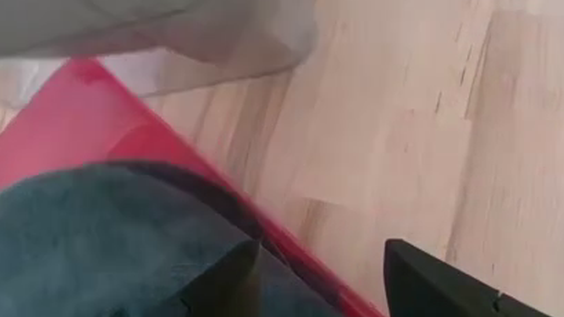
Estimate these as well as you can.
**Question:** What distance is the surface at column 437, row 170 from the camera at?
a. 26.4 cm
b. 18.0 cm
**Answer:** a.

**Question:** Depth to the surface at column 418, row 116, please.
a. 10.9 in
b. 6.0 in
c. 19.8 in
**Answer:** a.

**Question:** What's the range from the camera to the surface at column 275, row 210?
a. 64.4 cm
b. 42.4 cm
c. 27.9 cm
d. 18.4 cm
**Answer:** c.

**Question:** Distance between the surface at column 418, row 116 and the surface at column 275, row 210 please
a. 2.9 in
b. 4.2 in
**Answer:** b.

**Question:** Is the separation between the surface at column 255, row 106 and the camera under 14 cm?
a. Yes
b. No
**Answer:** b.

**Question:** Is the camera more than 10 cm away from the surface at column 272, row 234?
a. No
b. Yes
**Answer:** b.

